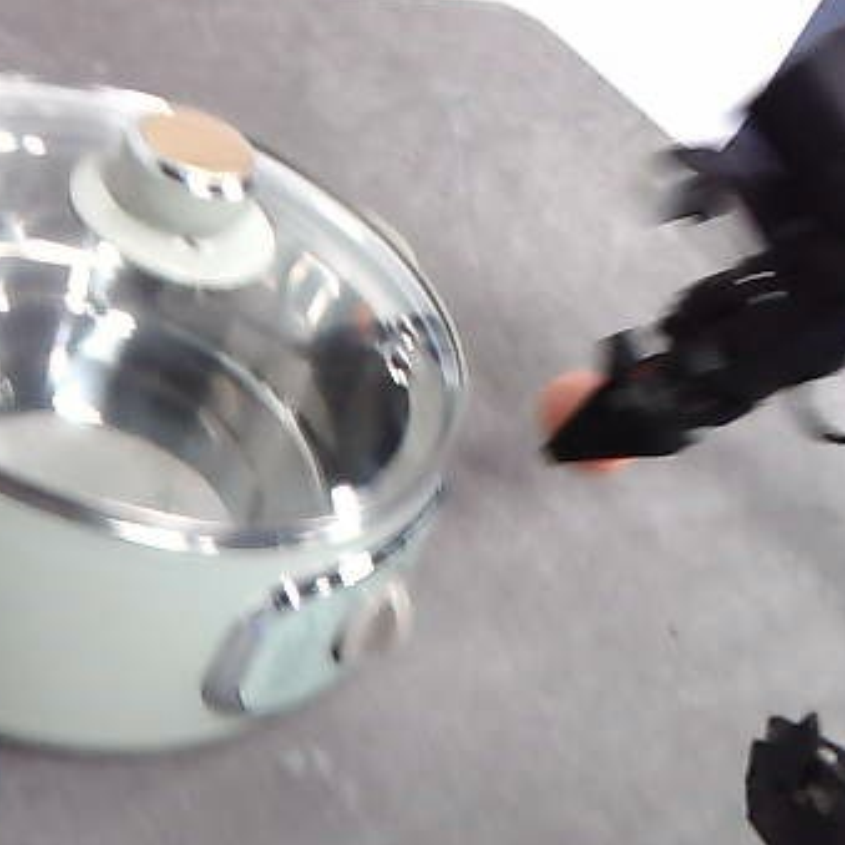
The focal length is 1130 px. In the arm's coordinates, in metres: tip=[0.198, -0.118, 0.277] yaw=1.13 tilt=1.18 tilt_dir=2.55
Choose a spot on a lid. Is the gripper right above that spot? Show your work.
Lid: pixel (135, 357)
Where the gripper would land: below the image
Error right in the image ≈ -0.037 m
Error up in the image ≈ 0.345 m
Image right, in the arm's axes = (cos(yaw), sin(yaw)) = (cos(1.13), sin(1.13)) = (0.427, 0.904)
Image up, in the arm's axes = (-sin(yaw), cos(yaw)) = (-0.904, 0.427)
Move = error right × image right + error up × image up = -0.037 × (0.427, 0.904) + 0.345 × (-0.904, 0.427) = (-0.328, 0.114) m
Target = tip + move = (0.198, -0.118) + (-0.328, 0.114) = (-0.130, -0.004) m
Distance to move = √((-0.328)² + 0.114²) = 0.347 m
Lined up (within 0.02 m)? 0.347 ≥ 0.02, so no
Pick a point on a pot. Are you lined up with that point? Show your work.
Pot: pixel (100, 405)
Where the gripper would land: below the image
Error right in the image ≈ -0.047 m
Error up in the image ≈ 0.338 m
Image right, in the arm's axes = (cos(yaw), sin(yaw)) = (cos(1.13), sin(1.13)) = (0.427, 0.904)
Image up, in the arm's axes = (-sin(yaw), cos(yaw)) = (-0.904, 0.427)
Move = error right × image right + error up × image up = -0.047 × (0.427, 0.904) + 0.338 × (-0.904, 0.427) = (-0.326, 0.102) m
Target = tip + move = (0.198, -0.118) + (-0.326, 0.102) = (-0.128, -0.016) m
Distance to move = √((-0.326)² + 0.102²) = 0.342 m
Lined up (within 0.02 m)? 0.342 ≥ 0.02, so no
